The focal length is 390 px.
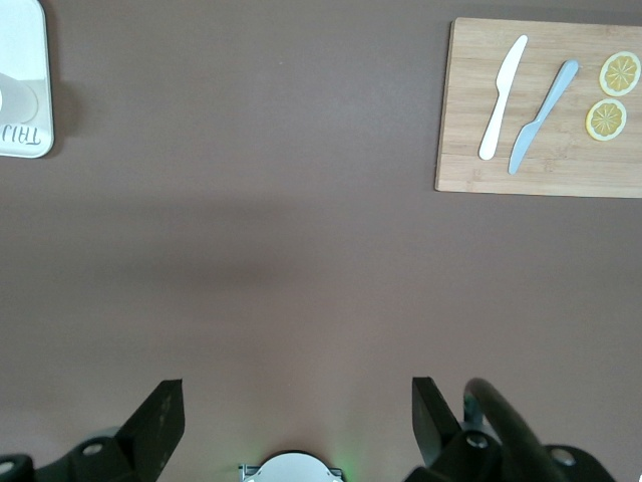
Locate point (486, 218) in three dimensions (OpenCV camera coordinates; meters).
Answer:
(0.257, -0.038, 0.610)

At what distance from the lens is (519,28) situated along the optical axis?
1.766 ft

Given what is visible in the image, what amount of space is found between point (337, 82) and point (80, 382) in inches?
25.31

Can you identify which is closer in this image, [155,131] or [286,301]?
[155,131]

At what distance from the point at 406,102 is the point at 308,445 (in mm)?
604

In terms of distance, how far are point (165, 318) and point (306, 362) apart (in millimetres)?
244

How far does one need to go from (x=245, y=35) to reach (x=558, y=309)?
657 millimetres

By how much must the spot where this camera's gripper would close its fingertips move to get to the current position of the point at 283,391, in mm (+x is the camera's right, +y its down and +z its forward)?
(-58, 197, 506)

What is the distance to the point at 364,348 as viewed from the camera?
2.152ft

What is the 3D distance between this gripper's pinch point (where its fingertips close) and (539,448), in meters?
0.10

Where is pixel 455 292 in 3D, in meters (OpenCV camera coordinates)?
(0.218, 0.082, 0.638)

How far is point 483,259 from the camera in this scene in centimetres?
62.6

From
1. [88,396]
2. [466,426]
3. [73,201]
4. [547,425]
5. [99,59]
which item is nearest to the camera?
[466,426]

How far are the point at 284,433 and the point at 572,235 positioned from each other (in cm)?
59.2

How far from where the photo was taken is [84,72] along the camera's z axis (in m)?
0.54

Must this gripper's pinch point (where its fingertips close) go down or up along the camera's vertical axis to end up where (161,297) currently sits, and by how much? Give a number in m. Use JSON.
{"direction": "down", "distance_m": 0.029}

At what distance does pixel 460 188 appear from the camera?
584mm

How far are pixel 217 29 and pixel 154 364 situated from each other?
1.739 ft

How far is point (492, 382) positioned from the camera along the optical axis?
679 millimetres

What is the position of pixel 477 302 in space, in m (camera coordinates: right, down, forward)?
(0.257, 0.100, 0.643)

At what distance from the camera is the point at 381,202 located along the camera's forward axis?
599 mm

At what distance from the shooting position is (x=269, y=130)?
1.864 feet

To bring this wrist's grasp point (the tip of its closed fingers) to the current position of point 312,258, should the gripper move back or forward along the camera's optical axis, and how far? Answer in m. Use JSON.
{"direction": "forward", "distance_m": 0.452}

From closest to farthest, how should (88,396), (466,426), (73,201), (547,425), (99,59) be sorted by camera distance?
(466,426) < (99,59) < (73,201) < (88,396) < (547,425)

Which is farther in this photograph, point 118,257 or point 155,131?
point 118,257

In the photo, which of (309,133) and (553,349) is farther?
(553,349)

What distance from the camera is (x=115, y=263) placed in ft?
1.99
